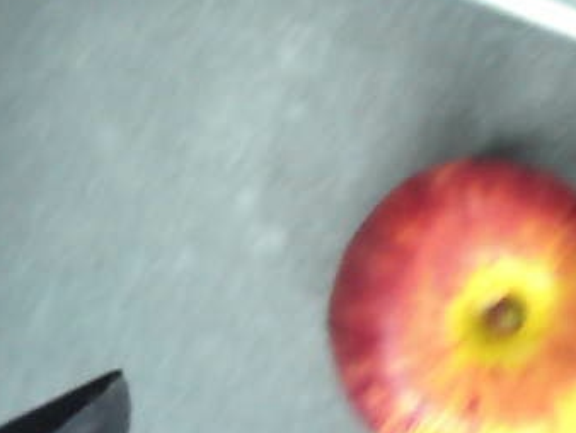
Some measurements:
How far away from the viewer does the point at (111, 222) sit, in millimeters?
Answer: 245
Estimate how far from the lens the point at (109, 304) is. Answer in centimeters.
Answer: 24.2
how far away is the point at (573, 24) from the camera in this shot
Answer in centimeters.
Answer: 18.6
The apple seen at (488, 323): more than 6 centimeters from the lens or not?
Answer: yes
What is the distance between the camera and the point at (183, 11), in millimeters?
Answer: 248
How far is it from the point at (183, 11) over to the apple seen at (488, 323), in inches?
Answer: 5.7
